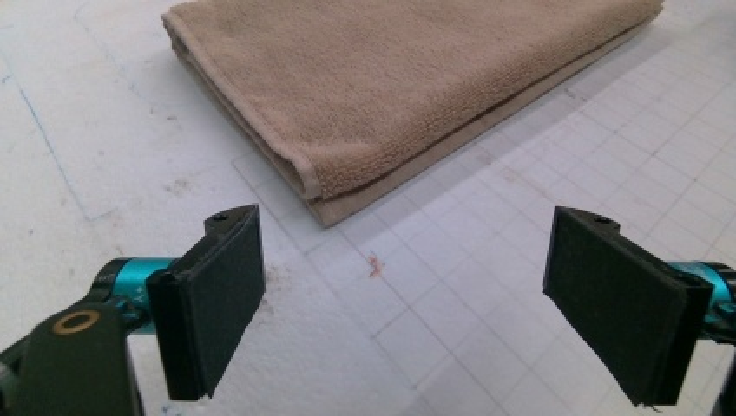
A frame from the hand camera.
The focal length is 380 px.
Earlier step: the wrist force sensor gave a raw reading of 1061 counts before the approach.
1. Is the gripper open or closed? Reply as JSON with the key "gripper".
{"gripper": "open"}
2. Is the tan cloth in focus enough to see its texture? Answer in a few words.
Yes, its texture is visible.
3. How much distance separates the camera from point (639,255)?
2.9 in
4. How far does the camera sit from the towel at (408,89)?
8.1 in
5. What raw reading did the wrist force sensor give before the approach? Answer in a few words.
1061 counts
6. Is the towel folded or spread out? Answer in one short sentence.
The towel is folded.
